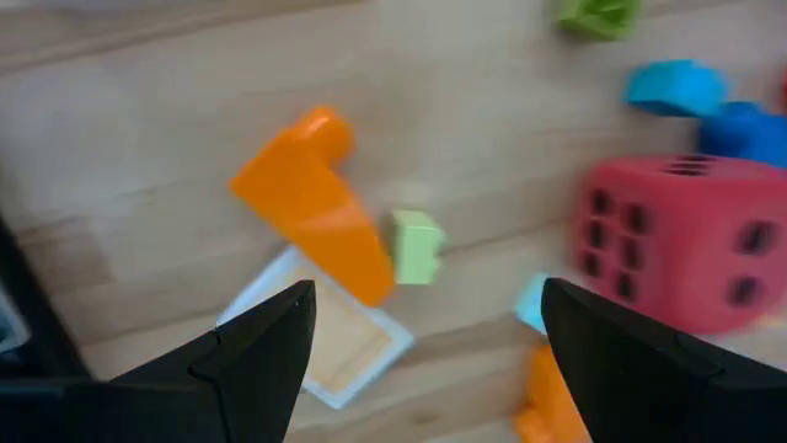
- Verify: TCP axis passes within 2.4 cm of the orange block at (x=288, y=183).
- No
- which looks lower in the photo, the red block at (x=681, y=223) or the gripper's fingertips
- The gripper's fingertips are lower in the photo.
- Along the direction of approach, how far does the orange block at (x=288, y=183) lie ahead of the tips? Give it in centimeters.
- Around 8.2 cm to go.
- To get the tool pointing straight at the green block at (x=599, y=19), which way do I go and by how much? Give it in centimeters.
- 9.1 cm to the right and 8.5 cm up, then it's aligned.
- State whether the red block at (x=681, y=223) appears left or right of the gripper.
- Should be right.
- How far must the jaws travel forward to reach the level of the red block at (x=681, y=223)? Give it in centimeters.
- 7.1 cm or so.
